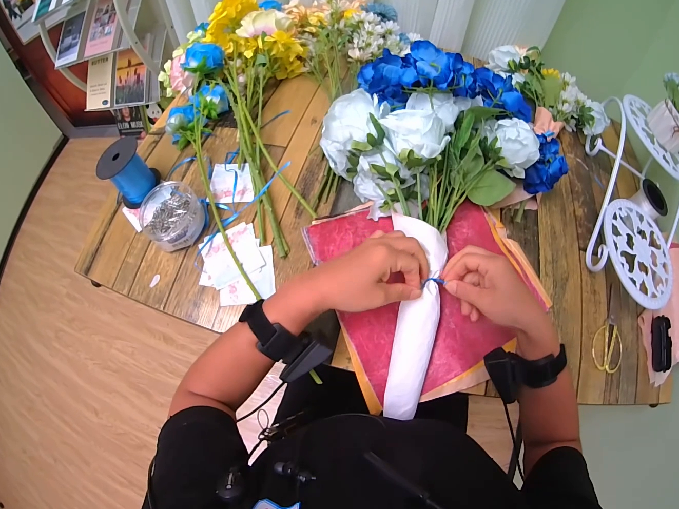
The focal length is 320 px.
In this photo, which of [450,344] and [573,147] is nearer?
[450,344]

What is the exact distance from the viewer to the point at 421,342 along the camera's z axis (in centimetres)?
34.8

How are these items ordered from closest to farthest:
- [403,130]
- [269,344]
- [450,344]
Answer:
[269,344]
[403,130]
[450,344]

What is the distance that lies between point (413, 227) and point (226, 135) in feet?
1.294

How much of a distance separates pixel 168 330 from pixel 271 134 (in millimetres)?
946

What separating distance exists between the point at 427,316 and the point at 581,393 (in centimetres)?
30.4

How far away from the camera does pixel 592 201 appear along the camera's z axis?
491 millimetres

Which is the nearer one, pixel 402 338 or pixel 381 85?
pixel 402 338

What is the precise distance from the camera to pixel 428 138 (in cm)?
33.7

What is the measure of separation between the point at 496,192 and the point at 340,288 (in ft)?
0.961

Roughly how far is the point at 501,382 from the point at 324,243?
0.947 feet

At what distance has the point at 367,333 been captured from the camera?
384 mm

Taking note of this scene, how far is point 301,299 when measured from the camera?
30.3cm

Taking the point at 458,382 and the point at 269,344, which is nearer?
the point at 269,344

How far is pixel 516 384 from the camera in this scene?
306 millimetres

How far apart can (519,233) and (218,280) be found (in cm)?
47.0

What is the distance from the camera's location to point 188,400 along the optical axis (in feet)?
0.860

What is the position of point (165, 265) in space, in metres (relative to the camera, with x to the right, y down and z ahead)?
(-0.265, 0.015, 0.430)

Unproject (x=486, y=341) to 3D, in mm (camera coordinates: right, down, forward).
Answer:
(197, 117, 382)

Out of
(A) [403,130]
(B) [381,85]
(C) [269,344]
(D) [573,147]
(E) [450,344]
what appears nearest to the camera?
(C) [269,344]

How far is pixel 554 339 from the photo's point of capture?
0.279 metres

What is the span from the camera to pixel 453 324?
390 mm

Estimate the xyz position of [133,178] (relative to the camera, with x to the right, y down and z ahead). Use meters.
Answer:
(-0.351, -0.130, 0.444)
